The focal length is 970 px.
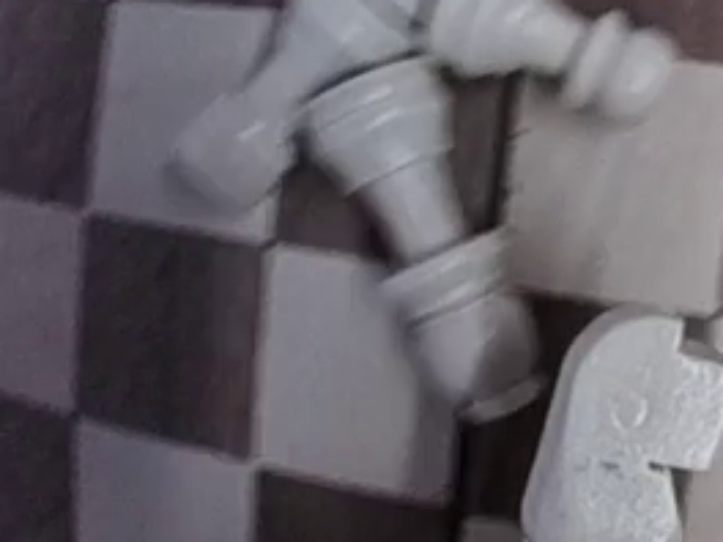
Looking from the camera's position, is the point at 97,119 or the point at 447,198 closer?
the point at 447,198

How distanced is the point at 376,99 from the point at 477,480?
0.051 m

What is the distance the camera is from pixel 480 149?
0.119 metres

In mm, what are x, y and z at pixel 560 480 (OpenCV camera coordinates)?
(17, 19, 86)

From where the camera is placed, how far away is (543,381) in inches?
4.67

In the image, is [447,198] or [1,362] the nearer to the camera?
[447,198]

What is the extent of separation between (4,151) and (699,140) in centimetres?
10.1

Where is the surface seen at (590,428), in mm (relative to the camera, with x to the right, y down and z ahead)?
(20, 14, 85)

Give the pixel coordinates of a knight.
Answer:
[620,480]

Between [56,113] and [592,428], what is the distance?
0.093 meters

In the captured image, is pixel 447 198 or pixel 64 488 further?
pixel 64 488

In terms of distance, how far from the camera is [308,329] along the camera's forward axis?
12.9 cm

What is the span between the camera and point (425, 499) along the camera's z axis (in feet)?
0.413

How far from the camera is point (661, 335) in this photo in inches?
3.27

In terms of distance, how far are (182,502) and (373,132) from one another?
0.064 meters

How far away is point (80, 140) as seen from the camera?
0.138 meters

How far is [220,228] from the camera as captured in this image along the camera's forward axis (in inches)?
5.17

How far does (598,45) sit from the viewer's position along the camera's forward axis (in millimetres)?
102
